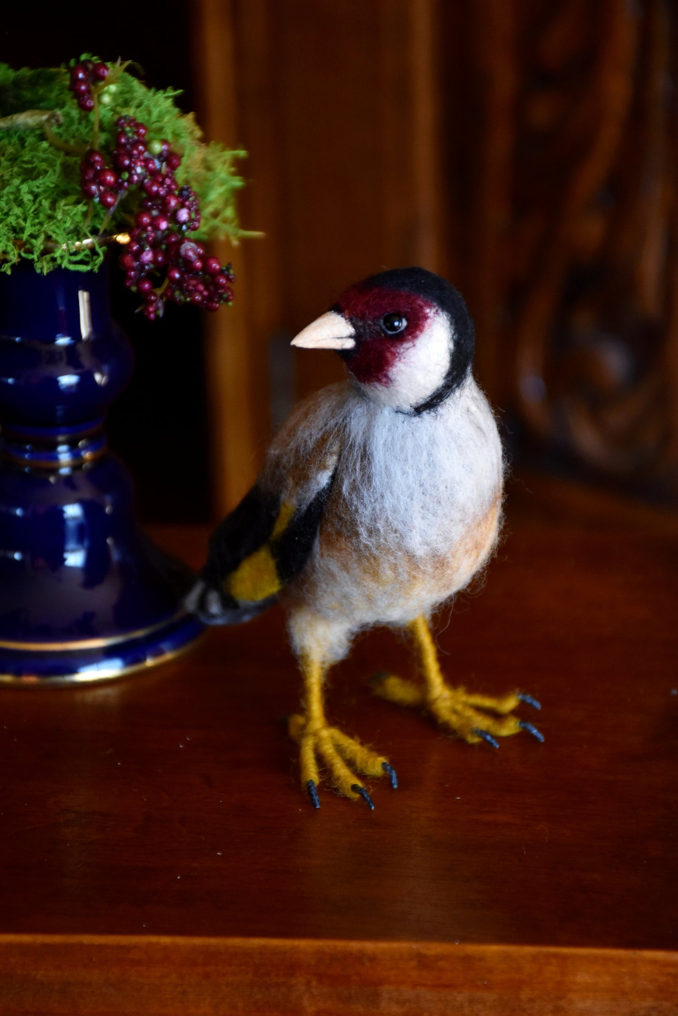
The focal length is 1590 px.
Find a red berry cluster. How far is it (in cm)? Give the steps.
Location: (156, 223)
Edge pixels: (74, 68), (198, 306)
Span in pixels = sqrt((198 - 74)**2 + (306 - 68)**2) = 268 px
True span ~ 6.7 cm
Distance = focal length * true span / span in pixels = 1590 * 6.7 / 268 = 39.8 cm
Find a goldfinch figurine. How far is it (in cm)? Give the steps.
Location: (373, 512)
Edge pixels: (316, 805), (406, 268)
Span in pixels = sqrt((406 - 316)**2 + (805 - 268)**2) = 544 px
True span ~ 13.5 cm
Distance = focal length * true span / span in pixels = 1590 * 13.5 / 544 = 39.5 cm
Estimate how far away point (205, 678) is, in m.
0.459
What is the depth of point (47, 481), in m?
0.448
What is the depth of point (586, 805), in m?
0.403
